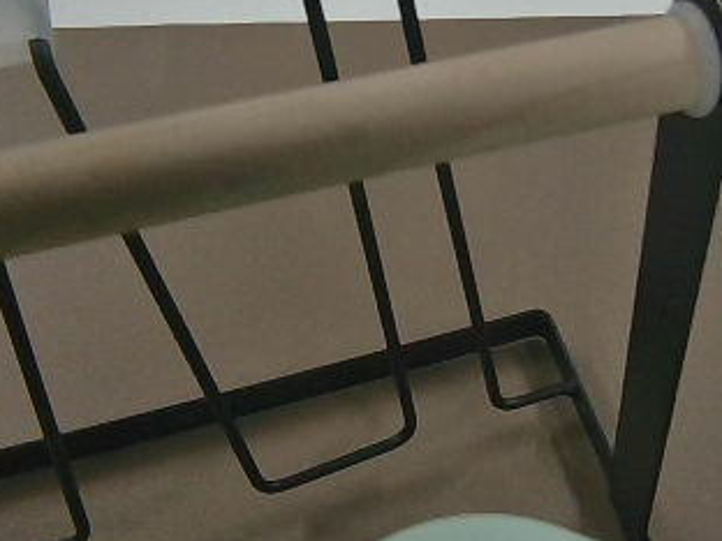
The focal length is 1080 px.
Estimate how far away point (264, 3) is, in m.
0.584
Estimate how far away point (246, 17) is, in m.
0.577
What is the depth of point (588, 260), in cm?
34.7
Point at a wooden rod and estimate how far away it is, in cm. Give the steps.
Location: (42, 195)
Edge pixels: (217, 108), (238, 205)
Apparent size = sqrt((238 - 217)^2 + (205 - 108)^2) = 99 px
Physical size: about 1.3 cm
Depth = focal length * physical size / apparent size = 1080 * 1.3 / 99 = 14.2 cm
